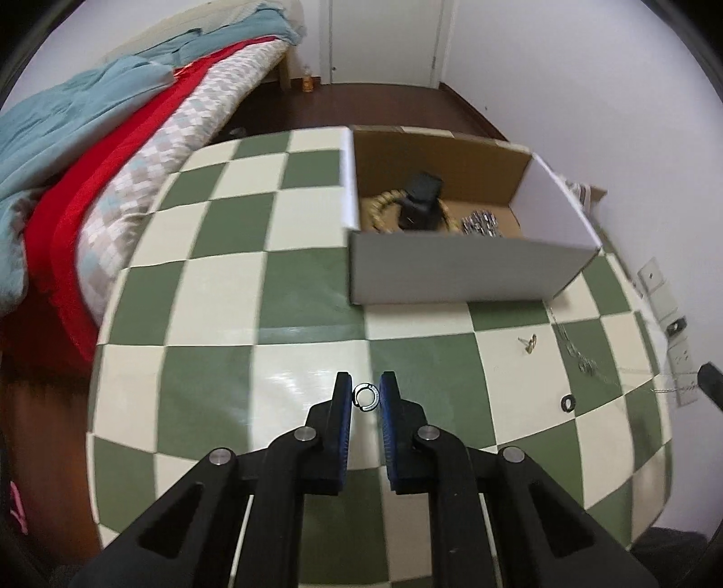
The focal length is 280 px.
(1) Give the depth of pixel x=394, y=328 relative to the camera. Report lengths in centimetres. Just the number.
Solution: 18.6
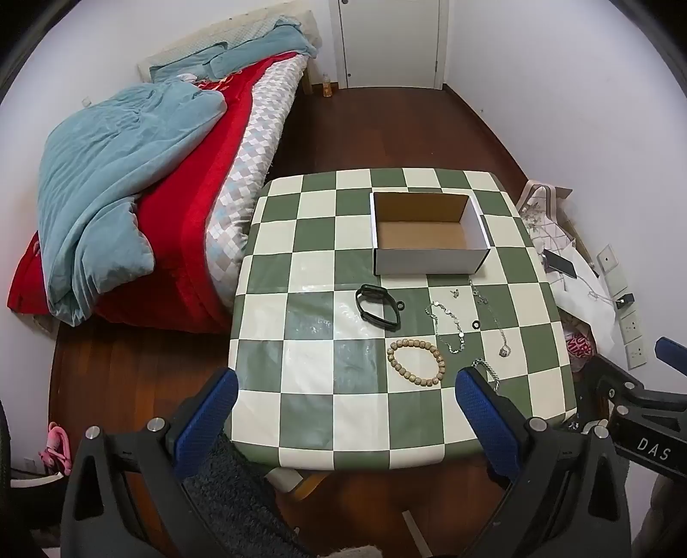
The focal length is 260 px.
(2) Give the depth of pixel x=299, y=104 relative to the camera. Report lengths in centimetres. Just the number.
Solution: 172.7
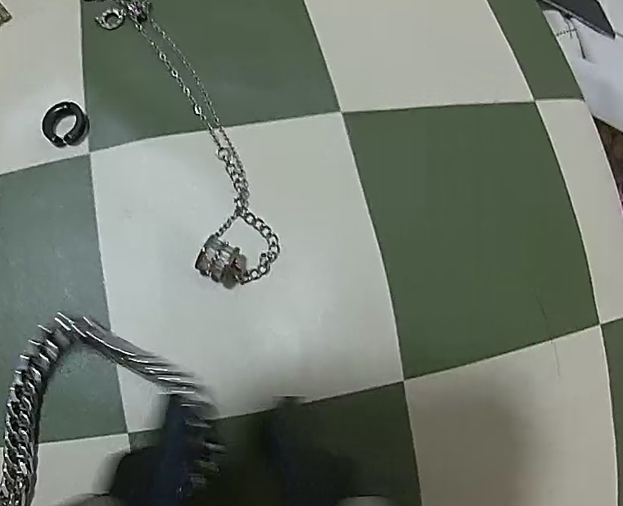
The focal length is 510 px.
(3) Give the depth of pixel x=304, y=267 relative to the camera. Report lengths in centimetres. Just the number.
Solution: 13.9
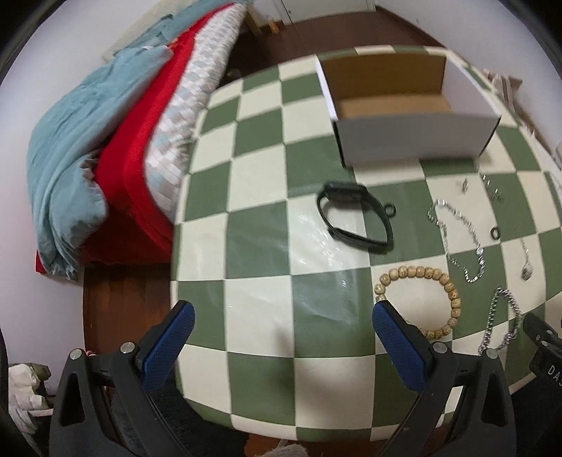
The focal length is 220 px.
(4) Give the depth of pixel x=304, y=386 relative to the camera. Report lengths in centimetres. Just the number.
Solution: 16.9
